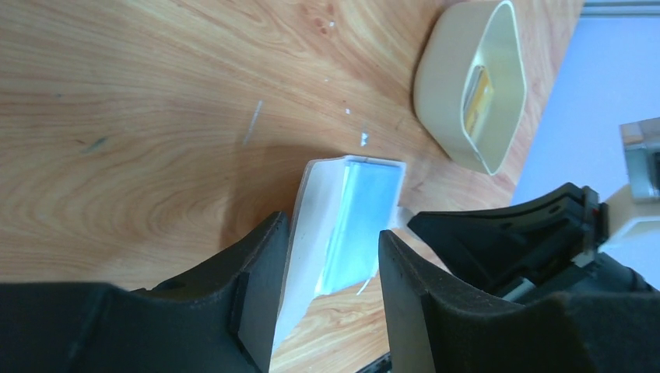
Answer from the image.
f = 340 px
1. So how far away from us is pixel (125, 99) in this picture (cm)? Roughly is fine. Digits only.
11
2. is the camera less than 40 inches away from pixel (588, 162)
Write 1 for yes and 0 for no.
1
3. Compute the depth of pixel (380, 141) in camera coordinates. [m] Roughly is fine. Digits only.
0.25
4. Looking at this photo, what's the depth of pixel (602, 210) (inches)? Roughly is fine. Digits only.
8
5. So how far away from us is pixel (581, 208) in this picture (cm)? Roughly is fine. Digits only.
21
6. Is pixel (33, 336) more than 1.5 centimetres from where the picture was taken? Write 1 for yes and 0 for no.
1
